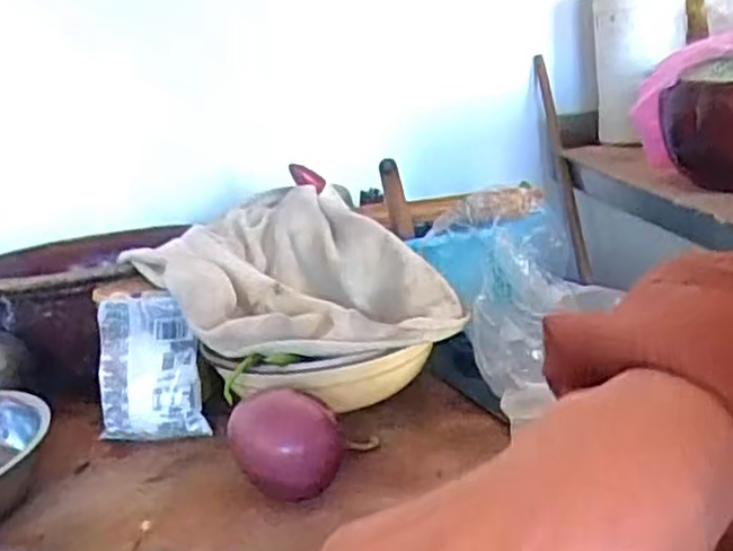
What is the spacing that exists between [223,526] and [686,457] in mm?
488

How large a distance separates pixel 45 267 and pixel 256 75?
0.432m

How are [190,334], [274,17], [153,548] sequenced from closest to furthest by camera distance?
[153,548] → [274,17] → [190,334]

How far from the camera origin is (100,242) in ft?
3.587

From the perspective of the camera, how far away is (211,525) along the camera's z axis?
615 mm

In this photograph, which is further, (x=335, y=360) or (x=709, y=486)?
(x=335, y=360)

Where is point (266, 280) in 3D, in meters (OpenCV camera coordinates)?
(-0.106, 0.005, 0.826)

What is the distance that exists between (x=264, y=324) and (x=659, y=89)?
485 mm

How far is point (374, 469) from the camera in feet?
2.117

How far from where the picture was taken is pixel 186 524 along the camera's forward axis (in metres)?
0.613

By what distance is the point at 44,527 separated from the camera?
0.619m

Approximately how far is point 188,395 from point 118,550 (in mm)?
174

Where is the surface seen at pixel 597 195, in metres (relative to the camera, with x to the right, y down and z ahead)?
(0.302, -0.104, 1.021)

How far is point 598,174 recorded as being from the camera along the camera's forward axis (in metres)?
1.028

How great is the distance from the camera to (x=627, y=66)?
1.113 metres

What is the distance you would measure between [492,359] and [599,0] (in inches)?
27.61

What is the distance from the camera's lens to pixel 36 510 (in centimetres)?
64.2

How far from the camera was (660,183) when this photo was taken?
967mm

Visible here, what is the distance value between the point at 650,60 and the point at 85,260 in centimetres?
85.5

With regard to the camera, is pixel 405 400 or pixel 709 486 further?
pixel 405 400

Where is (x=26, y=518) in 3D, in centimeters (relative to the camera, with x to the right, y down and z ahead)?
(-27.4, 19.6, 62.9)

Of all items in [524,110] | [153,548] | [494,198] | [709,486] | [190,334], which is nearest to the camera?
[709,486]

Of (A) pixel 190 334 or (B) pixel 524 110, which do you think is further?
(B) pixel 524 110
